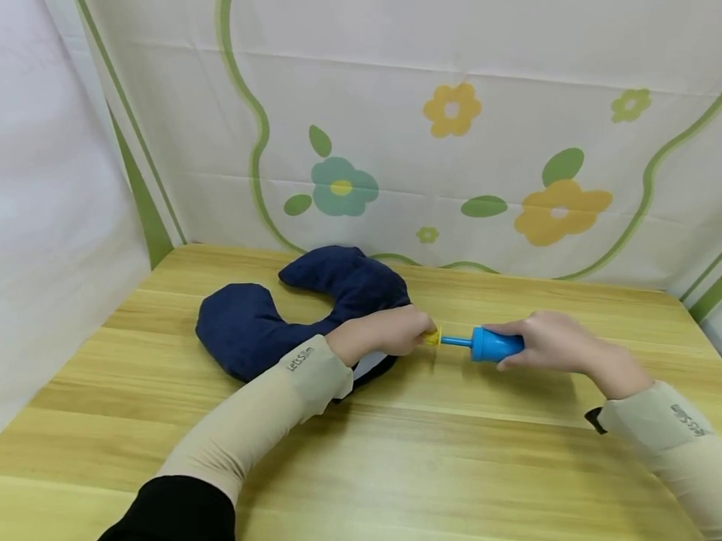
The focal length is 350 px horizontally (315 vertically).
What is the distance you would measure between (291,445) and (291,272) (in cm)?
30.6

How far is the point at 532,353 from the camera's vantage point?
0.41 m

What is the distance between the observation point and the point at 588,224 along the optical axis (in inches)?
22.96

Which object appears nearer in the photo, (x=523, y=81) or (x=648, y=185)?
(x=523, y=81)

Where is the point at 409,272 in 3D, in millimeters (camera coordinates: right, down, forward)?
(98, 5, 698)

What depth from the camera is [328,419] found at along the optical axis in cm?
46.7

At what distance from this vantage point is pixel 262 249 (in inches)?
29.08

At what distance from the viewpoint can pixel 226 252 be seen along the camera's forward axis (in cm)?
73.0

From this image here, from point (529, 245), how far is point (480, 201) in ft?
0.47

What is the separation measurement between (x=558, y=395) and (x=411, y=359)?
21.7cm

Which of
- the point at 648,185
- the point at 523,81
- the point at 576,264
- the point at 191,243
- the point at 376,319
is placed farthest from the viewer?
the point at 191,243

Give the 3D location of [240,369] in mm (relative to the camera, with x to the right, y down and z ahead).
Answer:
(-156, 143, 468)

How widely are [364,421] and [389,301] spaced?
0.19m

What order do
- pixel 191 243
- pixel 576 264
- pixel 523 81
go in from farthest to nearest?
pixel 191 243
pixel 576 264
pixel 523 81

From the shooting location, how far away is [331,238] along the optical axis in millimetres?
694

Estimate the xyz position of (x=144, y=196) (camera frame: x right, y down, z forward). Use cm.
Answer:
(-36.9, -14.1, 63.2)

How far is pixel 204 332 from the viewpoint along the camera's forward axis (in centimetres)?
50.6

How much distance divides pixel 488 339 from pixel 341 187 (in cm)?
37.0

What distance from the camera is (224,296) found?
55.2 cm

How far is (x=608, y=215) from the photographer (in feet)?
1.86

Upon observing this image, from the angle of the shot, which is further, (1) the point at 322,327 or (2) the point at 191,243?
(2) the point at 191,243

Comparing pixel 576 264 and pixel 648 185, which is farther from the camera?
pixel 576 264

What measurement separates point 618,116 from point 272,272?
621mm
